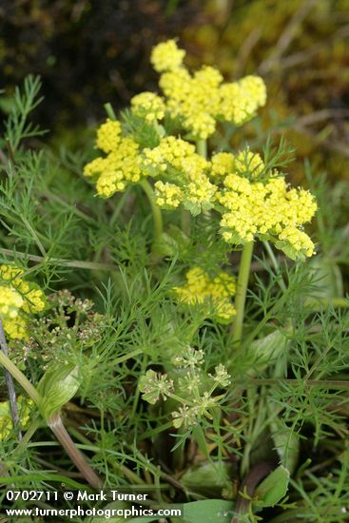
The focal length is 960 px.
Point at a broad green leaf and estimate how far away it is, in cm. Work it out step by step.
Position in the image: (58, 388)
Endpoints: (42, 415), (71, 364)
Span in pixels = √((71 − 42)² + (415 − 364)²) = 59 px
True span ≈ 2.1 cm
Depth = focal length × true span / span in pixels = 960 × 2.1 / 59 = 34.2 cm
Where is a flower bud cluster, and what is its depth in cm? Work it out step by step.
Position in the image: (187, 388)
Endpoints: (140, 389), (228, 384)
Span in pixels = √((228 − 140)² + (389 − 384)²) = 88 px
True span ≈ 3.1 cm
Depth = focal length × true span / span in pixels = 960 × 3.1 / 88 = 33.8 cm
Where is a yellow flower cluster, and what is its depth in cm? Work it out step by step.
Position in the image: (204, 93)
Endpoints: (151, 61), (254, 115)
Span in pixels = √((254 − 151)² + (115 − 61)²) = 116 px
True span ≈ 4.9 cm
Depth = focal length × true span / span in pixels = 960 × 4.9 / 116 = 40.6 cm
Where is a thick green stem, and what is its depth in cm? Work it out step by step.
Position in the image: (242, 291)
Endpoints: (236, 346), (249, 242)
Span in pixels = √((249 − 236)² + (346 − 242)²) = 105 px
True span ≈ 4.2 cm
Depth = focal length × true span / span in pixels = 960 × 4.2 / 105 = 38.4 cm
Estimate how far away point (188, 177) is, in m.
0.364
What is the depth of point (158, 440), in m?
0.407
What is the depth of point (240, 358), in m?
0.390
